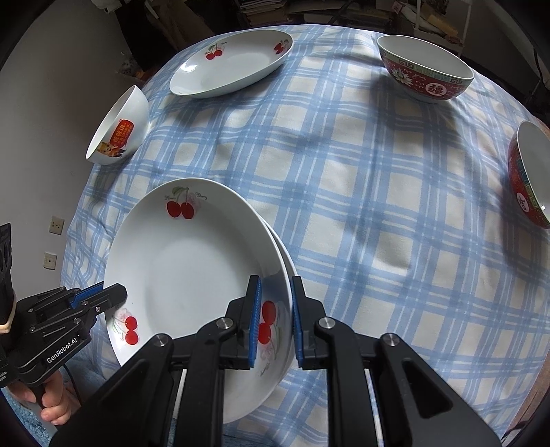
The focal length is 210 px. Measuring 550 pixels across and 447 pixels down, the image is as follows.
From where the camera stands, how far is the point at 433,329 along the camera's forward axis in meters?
0.12

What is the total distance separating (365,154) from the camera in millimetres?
163

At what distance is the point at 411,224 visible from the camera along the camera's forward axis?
0.14 m

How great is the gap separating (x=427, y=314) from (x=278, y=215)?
0.484 ft

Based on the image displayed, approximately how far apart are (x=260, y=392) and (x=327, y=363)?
0.06m

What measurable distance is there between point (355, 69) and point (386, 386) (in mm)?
280

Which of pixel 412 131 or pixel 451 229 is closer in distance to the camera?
pixel 451 229

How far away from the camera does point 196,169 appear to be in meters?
0.21

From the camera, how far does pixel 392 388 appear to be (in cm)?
4.5

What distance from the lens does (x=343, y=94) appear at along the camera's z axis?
179mm

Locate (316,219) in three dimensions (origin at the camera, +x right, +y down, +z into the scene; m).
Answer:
(0.033, -0.007, 0.164)

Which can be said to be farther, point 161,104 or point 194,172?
point 161,104

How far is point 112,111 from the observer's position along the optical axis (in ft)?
0.81

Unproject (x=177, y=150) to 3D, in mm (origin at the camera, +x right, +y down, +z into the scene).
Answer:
(-113, -92, 220)

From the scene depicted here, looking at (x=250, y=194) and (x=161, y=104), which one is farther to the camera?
(x=161, y=104)

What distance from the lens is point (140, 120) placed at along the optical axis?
0.23 m

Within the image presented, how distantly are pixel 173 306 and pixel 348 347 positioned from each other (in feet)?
0.47

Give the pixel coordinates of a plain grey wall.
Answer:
[52, 103]
